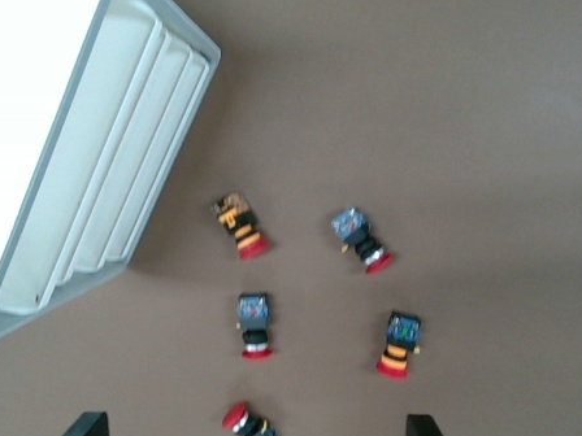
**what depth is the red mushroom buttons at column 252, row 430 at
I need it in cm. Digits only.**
62.0

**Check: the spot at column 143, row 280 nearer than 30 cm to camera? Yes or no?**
no

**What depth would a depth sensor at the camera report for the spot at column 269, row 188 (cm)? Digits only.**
60.4

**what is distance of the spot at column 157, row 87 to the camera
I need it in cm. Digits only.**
48.5

